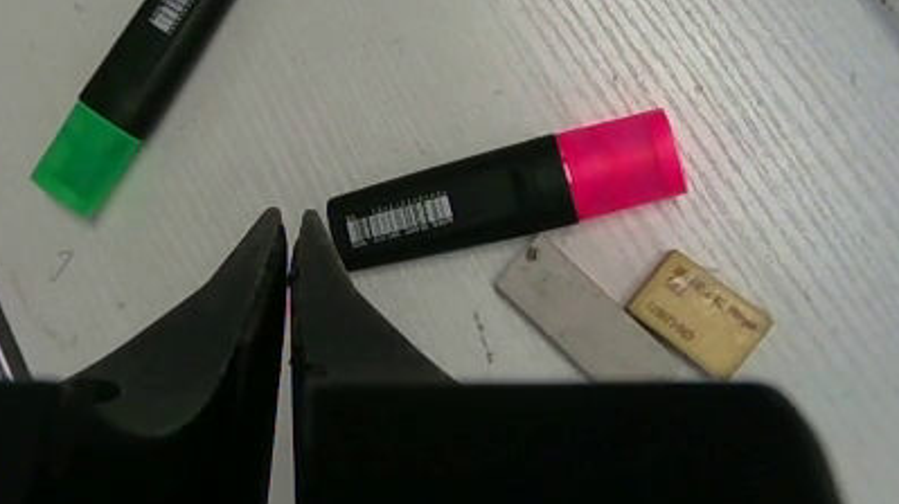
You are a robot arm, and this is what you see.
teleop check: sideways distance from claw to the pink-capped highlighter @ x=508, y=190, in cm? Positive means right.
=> 5.9
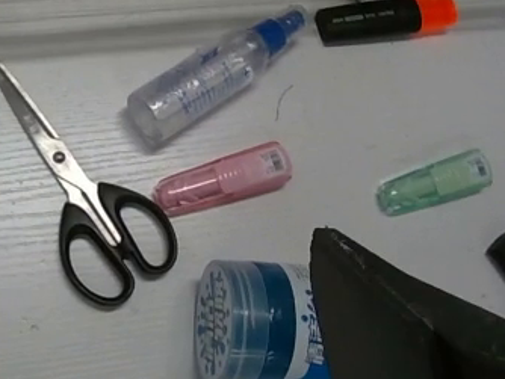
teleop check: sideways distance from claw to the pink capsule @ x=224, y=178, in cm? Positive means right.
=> 3.7
